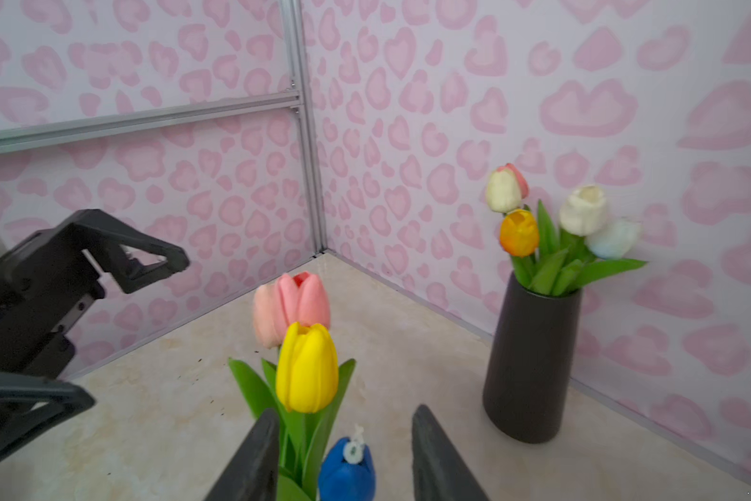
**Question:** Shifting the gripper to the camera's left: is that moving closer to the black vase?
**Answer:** No

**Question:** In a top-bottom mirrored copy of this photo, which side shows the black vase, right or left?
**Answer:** Right

